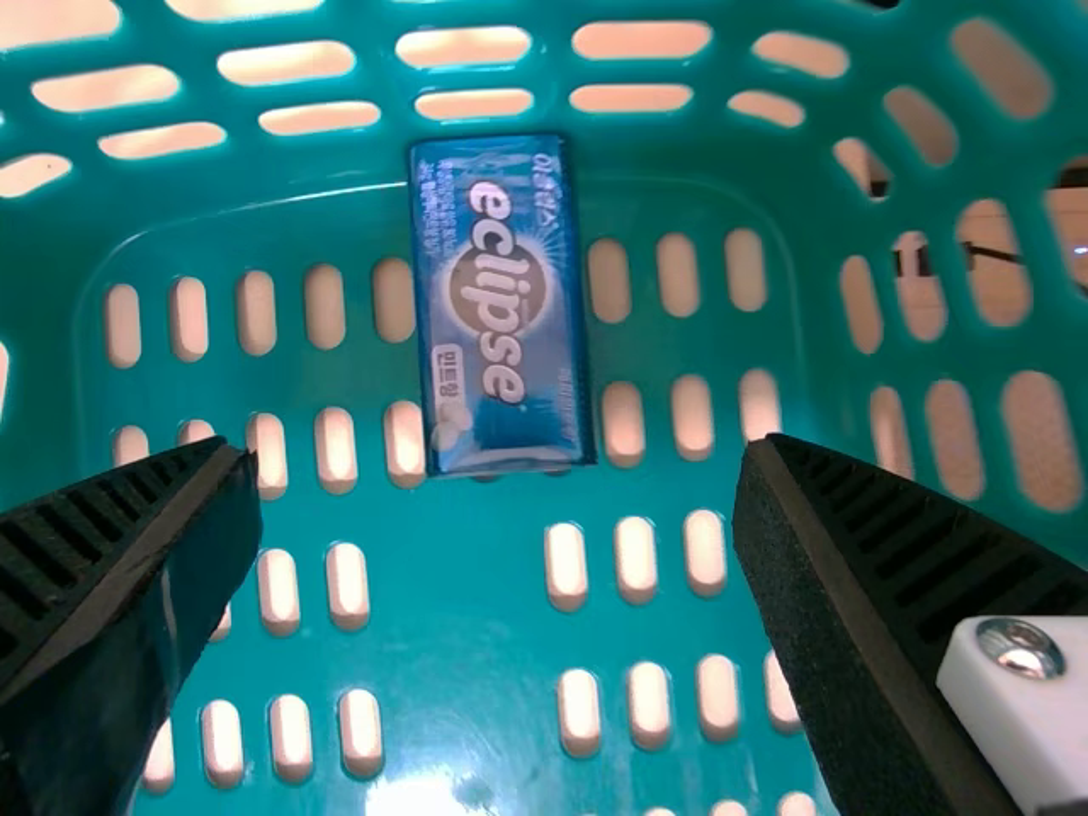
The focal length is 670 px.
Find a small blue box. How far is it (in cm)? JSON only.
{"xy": [500, 318], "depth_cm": 14.9}
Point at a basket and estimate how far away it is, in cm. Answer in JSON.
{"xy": [833, 208], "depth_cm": 15.4}
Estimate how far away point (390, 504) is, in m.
0.17
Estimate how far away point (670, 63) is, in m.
0.13
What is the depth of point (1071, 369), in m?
0.10
